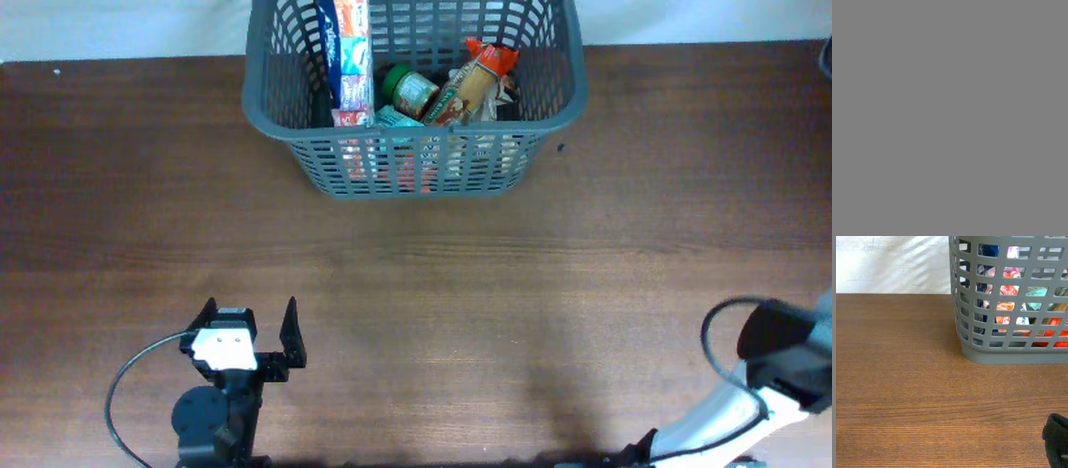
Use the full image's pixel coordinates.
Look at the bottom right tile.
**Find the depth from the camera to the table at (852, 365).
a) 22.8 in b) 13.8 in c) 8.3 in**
b)

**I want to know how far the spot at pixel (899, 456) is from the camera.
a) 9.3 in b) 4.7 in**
a)

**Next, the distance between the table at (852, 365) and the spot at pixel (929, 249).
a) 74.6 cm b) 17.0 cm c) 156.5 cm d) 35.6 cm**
d)

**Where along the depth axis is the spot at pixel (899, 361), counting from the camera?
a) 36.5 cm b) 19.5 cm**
a)

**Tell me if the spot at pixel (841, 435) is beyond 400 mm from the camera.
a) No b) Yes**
a)

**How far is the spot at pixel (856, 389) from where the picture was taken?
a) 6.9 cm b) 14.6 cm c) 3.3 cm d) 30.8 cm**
d)

